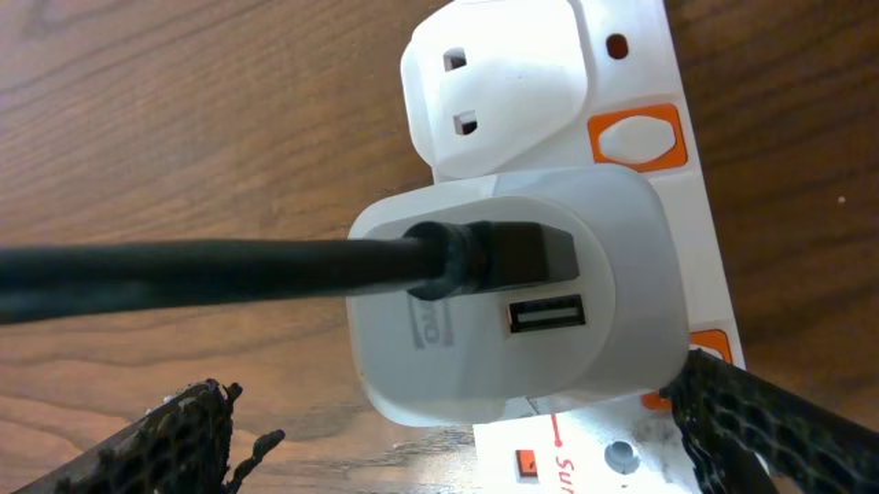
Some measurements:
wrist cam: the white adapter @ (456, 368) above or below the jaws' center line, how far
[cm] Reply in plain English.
Go 1.4 centimetres up.
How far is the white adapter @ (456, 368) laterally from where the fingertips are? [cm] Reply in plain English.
For the white adapter @ (456, 368): 0.4 centimetres to the right.
